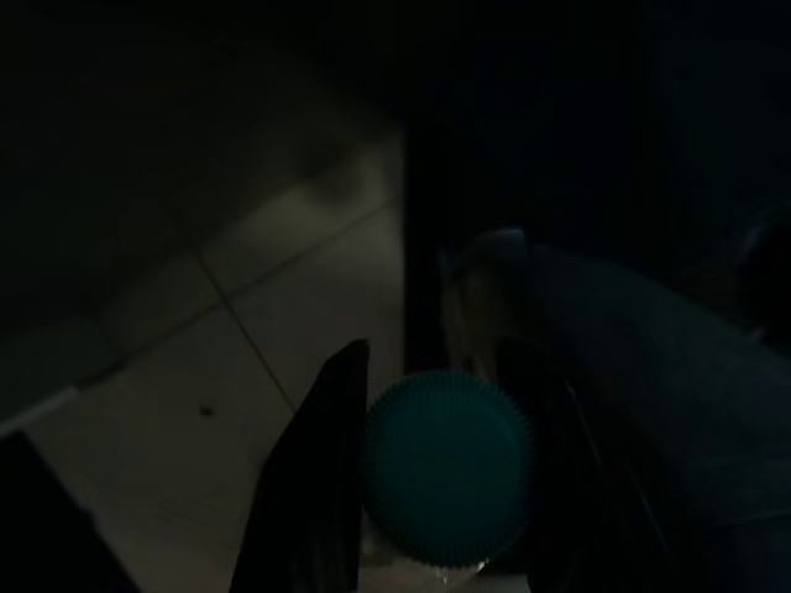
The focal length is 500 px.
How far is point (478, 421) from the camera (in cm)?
7.8
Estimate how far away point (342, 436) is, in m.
0.077
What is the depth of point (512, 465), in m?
0.076
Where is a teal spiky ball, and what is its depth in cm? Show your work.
Location: (446, 439)
Opposite edges: (448, 371), (448, 566)
Apparent size = 566 - 371 = 195 px
Physical size: about 2.9 cm
Distance = focal length * physical size / apparent size = 500 * 2.9 / 195 = 7.4 cm
